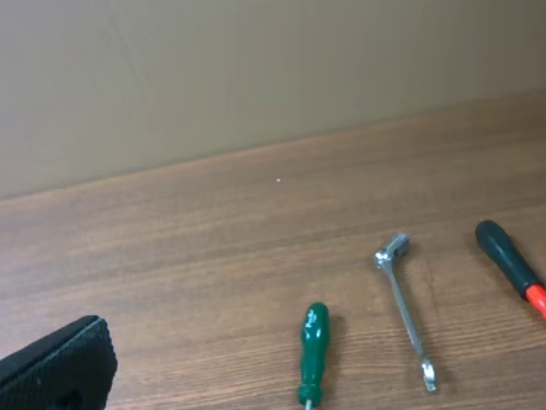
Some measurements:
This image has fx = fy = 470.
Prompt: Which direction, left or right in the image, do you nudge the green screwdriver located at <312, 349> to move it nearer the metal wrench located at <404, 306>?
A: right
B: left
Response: A

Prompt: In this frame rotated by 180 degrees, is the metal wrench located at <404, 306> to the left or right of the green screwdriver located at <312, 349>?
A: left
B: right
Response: A

